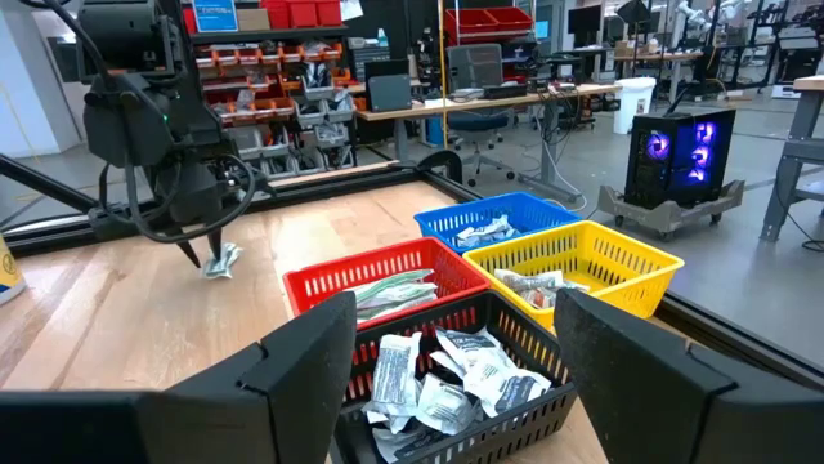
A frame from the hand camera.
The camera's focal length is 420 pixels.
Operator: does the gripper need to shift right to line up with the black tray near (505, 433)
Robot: Yes.
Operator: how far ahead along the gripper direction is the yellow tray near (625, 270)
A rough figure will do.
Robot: 26 cm.
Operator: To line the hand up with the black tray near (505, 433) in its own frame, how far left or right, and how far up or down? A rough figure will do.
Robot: Right: 4 cm; down: 14 cm.
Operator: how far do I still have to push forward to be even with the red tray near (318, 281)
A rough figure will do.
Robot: 25 cm.
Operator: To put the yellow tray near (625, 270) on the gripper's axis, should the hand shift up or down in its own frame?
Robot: Down.
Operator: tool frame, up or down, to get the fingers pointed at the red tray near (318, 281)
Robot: Down.
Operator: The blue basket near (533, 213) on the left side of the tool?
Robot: No.
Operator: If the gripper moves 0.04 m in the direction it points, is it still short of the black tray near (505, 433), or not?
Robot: Yes.
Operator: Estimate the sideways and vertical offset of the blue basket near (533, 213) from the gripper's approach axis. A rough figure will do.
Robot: Right: 13 cm; down: 10 cm.
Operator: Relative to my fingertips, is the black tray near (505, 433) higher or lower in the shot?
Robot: Lower.
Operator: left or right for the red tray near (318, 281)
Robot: Left.
